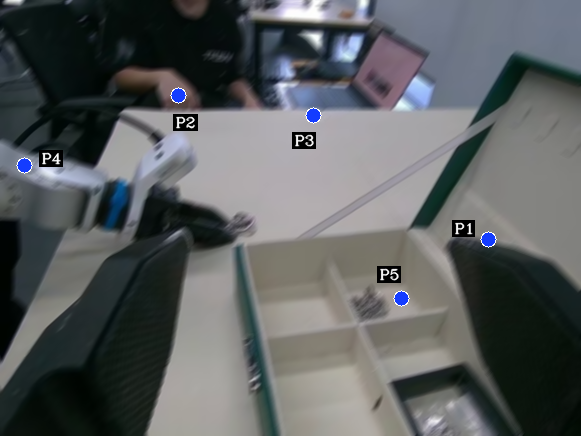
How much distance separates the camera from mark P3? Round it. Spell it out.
seventy-four centimetres
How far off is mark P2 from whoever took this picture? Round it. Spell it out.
eighty-eight centimetres
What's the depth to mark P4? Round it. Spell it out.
thirty-two centimetres
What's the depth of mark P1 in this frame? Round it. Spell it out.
thirty centimetres
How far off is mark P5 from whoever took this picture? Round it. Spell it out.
thirty-six centimetres
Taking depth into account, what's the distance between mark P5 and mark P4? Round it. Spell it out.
thirty-five centimetres
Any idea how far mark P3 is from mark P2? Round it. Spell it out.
thirty-five centimetres
